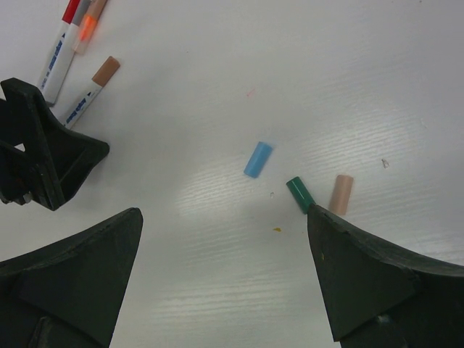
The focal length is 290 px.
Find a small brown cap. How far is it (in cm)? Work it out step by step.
Pixel: (110, 67)
Endpoints: (97, 83), (116, 59)
Size in pixels = sqrt((116 - 97)^2 + (83 - 59)^2) = 31 px
True size: about 3.1 cm
Distance = focal length * true size / size in pixels = 290 * 3.1 / 31 = 29.0 cm
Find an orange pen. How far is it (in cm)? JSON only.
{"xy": [89, 22], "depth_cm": 29.3}
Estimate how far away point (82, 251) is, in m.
0.091
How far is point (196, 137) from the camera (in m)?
0.264
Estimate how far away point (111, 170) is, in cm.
28.7
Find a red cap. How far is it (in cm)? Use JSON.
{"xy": [68, 12], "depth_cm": 29.6}
